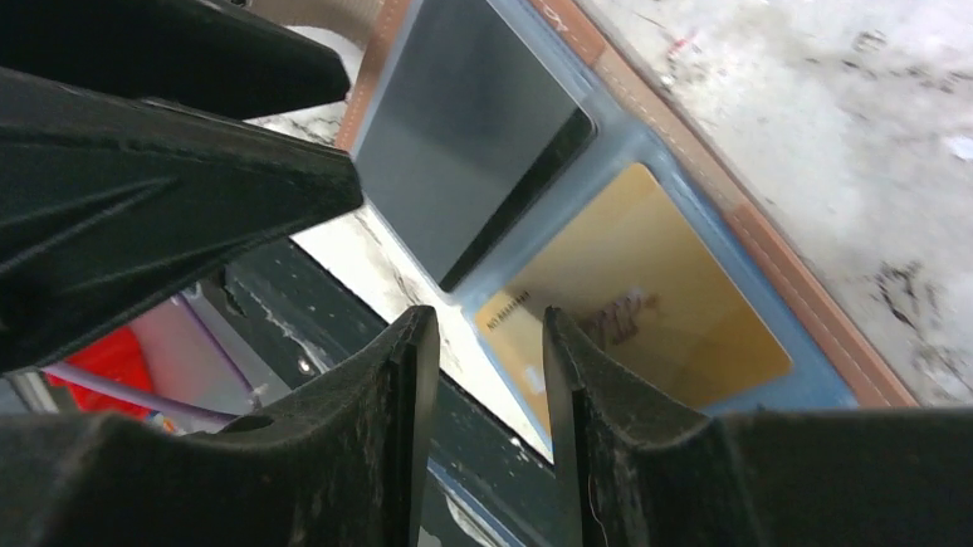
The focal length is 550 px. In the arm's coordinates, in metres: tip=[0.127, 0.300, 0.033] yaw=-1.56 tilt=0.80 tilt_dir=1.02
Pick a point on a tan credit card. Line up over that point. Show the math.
Tan credit card: at (625, 269)
Going straight down, the gripper lands at: (528, 291)
Error right in the image ≈ 0.031 m
Error up in the image ≈ 0.019 m
Image right, in the arm's axes = (cos(yaw), sin(yaw)) = (cos(-1.56), sin(-1.56)) = (0.011, -1.000)
Image up, in the arm's axes = (-sin(yaw), cos(yaw)) = (1.000, 0.011)
Move = error right · image right + error up · image up = 0.031 · (0.011, -1.000) + 0.019 · (1.000, 0.011) = (0.019, -0.031) m
New position = tip + move = (0.127, 0.300) + (0.019, -0.031) = (0.146, 0.269) m
Length of the move = √(0.019² + (-0.031)²) = 0.036 m
Lined up already (within 0.02 m)? 0.036 ≥ 0.02, so no
